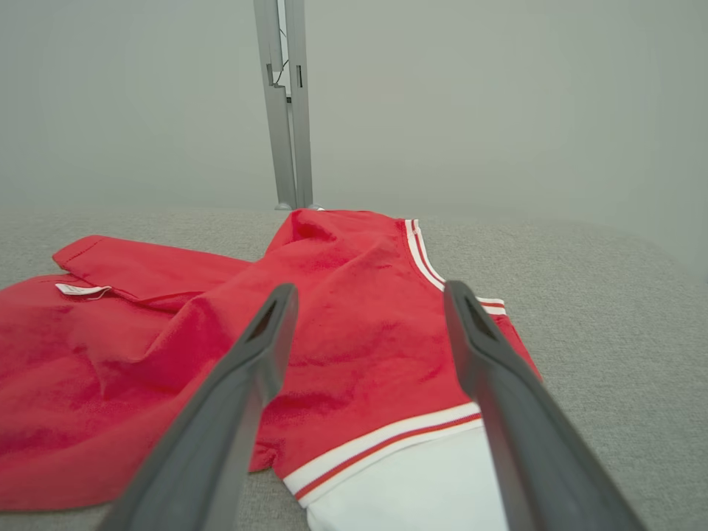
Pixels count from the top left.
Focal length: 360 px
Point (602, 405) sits 9.4 inches from the camera.
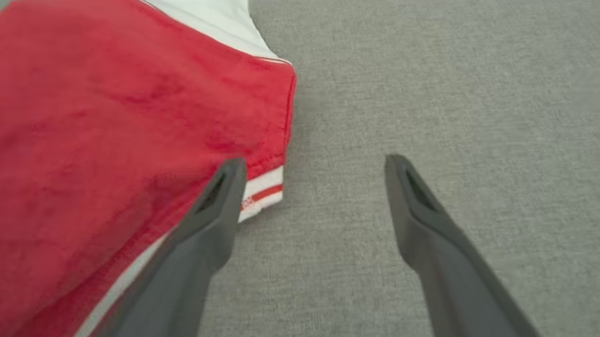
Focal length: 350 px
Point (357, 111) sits 8.1 inches from the camera.
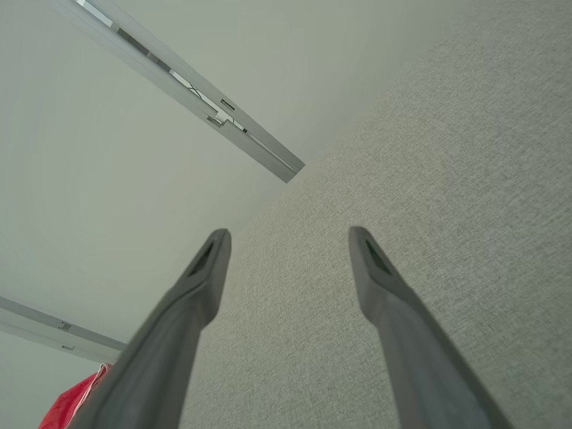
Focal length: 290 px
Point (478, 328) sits 6.2 inches from the camera.
